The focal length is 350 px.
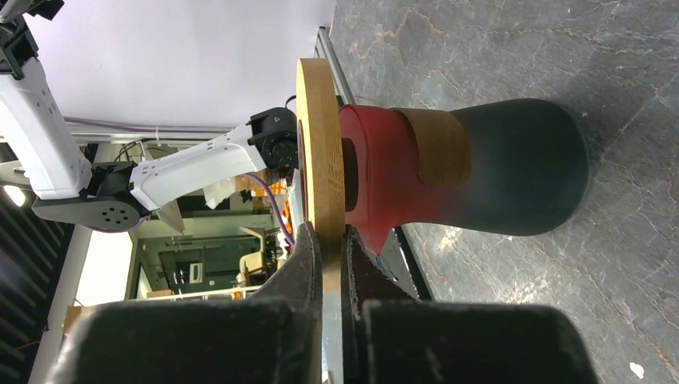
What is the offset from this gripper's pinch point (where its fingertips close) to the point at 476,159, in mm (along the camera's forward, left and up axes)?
(30, -74, 35)

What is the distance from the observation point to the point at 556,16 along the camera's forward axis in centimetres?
20.9

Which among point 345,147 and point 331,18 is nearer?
point 345,147

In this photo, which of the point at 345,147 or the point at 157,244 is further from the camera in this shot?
the point at 157,244

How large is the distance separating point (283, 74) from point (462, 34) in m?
0.568

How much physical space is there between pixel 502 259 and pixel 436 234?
0.284 ft

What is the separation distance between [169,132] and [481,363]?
0.916 metres

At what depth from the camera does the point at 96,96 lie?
2.417ft

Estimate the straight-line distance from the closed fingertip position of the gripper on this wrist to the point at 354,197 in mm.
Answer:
29

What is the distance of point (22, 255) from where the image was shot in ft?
10.165

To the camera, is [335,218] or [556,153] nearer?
[335,218]

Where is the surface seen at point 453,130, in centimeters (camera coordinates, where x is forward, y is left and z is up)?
(17.9, -6.0, 3.2)

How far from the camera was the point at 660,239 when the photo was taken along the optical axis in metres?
0.162

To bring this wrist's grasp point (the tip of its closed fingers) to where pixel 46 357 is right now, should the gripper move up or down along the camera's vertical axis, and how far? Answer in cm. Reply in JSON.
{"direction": "down", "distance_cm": 145.9}

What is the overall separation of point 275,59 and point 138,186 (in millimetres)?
422

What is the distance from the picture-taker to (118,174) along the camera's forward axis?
510 millimetres

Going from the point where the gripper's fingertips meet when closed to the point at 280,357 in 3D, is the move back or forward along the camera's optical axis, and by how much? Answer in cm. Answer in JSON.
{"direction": "back", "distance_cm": 11.5}

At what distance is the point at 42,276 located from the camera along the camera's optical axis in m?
3.304

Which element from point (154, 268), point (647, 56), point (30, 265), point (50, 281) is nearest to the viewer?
point (647, 56)

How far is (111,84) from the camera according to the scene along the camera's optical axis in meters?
0.723

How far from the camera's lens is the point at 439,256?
0.337 m

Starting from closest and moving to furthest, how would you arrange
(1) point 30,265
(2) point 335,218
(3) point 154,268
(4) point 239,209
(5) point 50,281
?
(2) point 335,218, (1) point 30,265, (5) point 50,281, (3) point 154,268, (4) point 239,209

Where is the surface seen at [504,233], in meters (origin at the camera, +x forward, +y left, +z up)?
(0.221, -0.107, -0.026)

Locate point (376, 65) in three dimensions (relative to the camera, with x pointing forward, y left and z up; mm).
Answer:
(460, -51, 171)

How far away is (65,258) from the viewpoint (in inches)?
143.72

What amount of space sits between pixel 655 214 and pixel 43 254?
14.653ft

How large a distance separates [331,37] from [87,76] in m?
0.506
